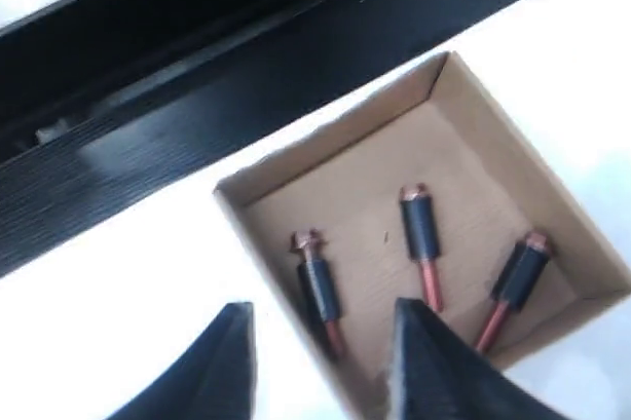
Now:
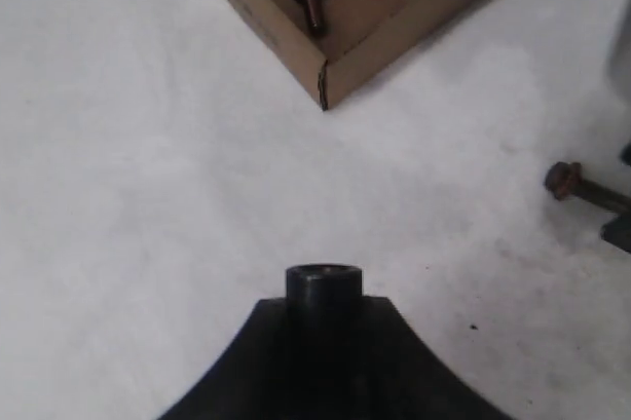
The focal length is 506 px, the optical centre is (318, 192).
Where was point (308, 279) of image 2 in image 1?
moved
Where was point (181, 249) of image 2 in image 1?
out of view
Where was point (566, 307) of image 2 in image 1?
out of view
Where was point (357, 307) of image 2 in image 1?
on the gripper
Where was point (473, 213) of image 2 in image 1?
out of view
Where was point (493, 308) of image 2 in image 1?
out of view
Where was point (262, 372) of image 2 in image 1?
on the gripper
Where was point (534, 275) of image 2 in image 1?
out of view
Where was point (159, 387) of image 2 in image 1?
out of view
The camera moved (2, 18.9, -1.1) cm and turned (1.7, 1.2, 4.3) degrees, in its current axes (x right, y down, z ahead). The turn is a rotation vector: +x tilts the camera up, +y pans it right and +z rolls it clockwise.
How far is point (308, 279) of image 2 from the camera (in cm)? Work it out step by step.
Match in image 1: it moved, so can't triangulate
Depth by eye ≈ 10.5 cm
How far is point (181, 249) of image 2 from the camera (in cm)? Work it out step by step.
Match in image 1: out of view, so can't triangulate
Depth by eye ≈ 26.2 cm
